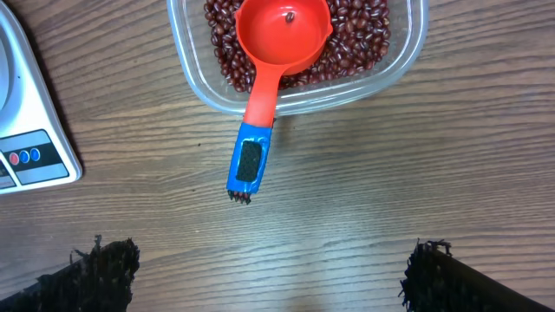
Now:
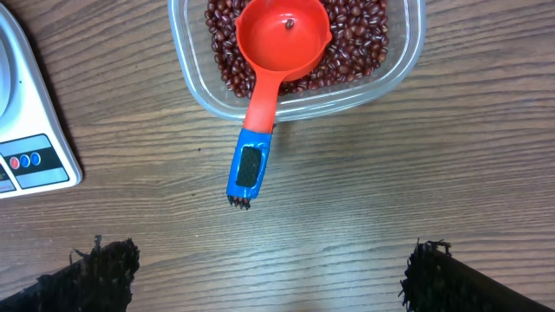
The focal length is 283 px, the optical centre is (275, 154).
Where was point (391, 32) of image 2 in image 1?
[393, 25]
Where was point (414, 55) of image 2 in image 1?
[416, 48]
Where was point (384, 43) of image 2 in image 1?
[386, 36]
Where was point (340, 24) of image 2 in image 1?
[341, 17]
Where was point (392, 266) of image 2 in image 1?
[392, 261]
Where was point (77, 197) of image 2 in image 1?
[77, 193]
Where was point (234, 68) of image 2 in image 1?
[234, 62]
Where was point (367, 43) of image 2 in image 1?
[368, 36]
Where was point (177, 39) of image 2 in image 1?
[176, 33]
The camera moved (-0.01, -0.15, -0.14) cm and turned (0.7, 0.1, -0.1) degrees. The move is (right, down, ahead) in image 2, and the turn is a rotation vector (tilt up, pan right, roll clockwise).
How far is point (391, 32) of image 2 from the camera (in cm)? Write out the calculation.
Same point in image 1: (393, 25)
Lens distortion: small
Corrected for the turn = (393, 25) rotated by (-0.7, -0.1, 0.1) degrees = (392, 29)
Disparity in y = 29 - 32 = -3 px, too small to triangulate
Estimated depth ≈ 20.0 cm
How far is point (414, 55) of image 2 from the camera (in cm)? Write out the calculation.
Same point in image 1: (416, 48)
Lens distortion: small
Corrected for the turn = (416, 48) rotated by (-0.7, -0.1, 0.1) degrees = (415, 52)
Disparity in y = 52 - 55 = -3 px, too small to triangulate
Estimated depth ≈ 17.2 cm
